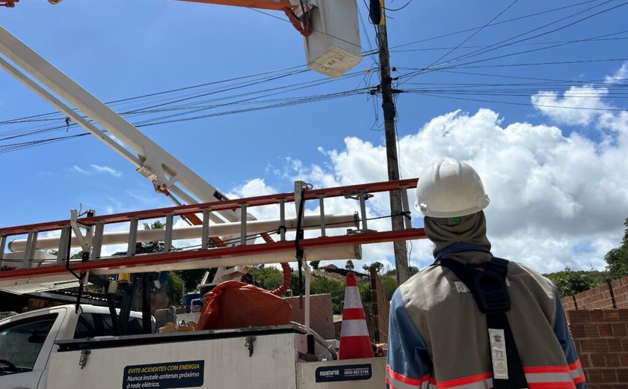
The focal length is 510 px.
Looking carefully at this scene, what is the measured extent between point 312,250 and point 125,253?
2.00 metres

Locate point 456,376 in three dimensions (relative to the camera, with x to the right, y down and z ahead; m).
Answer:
(0.49, 0.63, 1.74)

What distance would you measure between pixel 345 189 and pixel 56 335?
2.91m

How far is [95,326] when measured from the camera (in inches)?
198

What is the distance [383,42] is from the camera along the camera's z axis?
12.1 metres

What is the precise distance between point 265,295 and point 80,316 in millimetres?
2172

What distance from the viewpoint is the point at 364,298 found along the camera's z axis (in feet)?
87.7

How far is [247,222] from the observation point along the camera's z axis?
4.80 metres

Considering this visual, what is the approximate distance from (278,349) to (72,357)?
1559 mm

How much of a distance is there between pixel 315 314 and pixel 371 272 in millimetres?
3115

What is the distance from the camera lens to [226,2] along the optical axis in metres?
6.14

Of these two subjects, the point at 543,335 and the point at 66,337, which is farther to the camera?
the point at 66,337

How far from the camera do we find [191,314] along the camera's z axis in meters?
5.66

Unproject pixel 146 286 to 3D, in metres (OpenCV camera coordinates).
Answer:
(-1.68, 0.93, 5.07)

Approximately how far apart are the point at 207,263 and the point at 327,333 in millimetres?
1985

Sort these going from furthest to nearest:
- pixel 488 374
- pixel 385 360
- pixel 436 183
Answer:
pixel 385 360 > pixel 436 183 > pixel 488 374

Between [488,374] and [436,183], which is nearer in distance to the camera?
[488,374]

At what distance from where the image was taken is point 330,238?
12.7ft

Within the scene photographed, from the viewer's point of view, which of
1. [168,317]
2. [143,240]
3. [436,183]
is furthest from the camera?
[168,317]

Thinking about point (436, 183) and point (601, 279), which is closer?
point (436, 183)

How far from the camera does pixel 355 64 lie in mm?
5730

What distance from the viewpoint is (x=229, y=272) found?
6.16m

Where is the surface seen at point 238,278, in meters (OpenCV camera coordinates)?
(-0.92, 1.02, 6.14)
